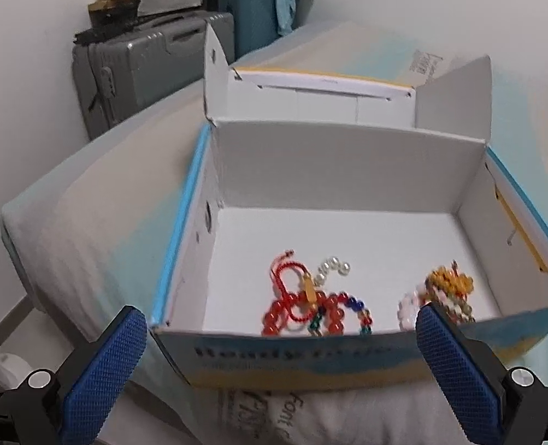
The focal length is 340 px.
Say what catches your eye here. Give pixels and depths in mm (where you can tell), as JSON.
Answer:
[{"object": "multicoloured bead bracelet", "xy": [357, 313]}, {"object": "short pearl string", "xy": [333, 267]}, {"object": "open white cardboard box", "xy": [354, 182], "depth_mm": 389}]

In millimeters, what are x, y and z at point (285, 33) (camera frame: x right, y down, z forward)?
(41, -722, 1140)

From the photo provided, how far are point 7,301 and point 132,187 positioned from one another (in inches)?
30.50

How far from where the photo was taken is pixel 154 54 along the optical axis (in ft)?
2.29

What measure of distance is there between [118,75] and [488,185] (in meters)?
0.77

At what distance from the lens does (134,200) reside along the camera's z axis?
40.8 centimetres

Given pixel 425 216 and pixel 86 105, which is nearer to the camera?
pixel 425 216

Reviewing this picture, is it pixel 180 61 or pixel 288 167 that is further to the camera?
pixel 180 61

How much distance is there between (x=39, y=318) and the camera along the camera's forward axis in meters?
0.84

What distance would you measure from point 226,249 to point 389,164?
0.21 m

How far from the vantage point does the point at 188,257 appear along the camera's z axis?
0.25m

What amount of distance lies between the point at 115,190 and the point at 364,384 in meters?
0.38

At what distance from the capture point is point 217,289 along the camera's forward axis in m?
0.33

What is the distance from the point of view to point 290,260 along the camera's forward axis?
0.36 m

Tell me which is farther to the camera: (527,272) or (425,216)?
(425,216)

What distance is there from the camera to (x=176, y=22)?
766 millimetres

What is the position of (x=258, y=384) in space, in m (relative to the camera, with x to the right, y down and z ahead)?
(-0.013, 0.125, 0.239)

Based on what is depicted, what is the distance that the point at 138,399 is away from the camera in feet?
2.34
